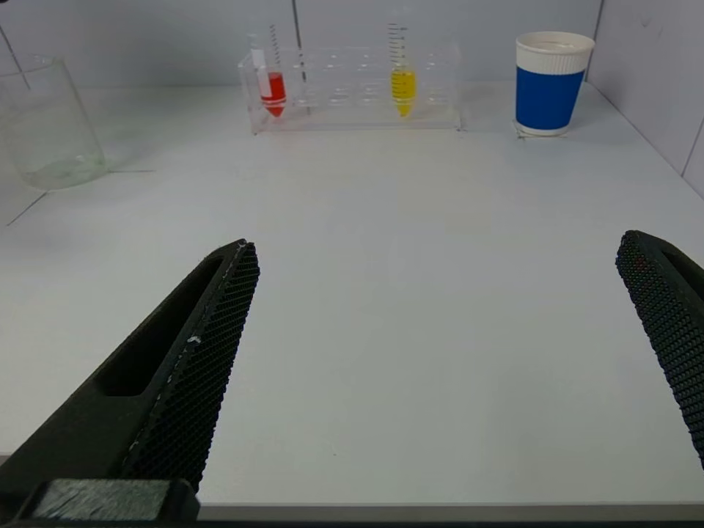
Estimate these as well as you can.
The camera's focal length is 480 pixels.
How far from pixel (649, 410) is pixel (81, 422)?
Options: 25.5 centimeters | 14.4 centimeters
25.5 centimeters

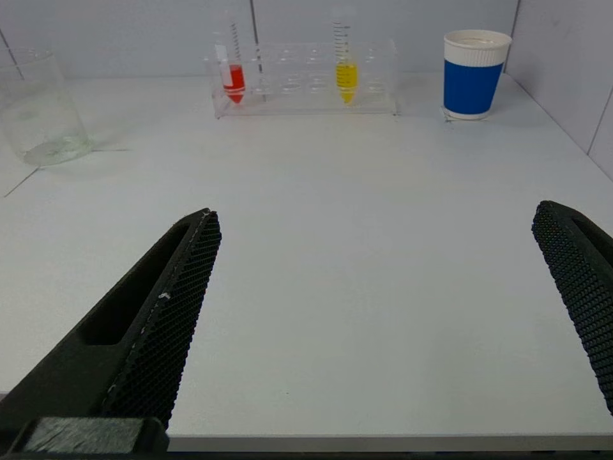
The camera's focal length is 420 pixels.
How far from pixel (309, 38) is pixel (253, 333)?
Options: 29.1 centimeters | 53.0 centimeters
53.0 centimeters

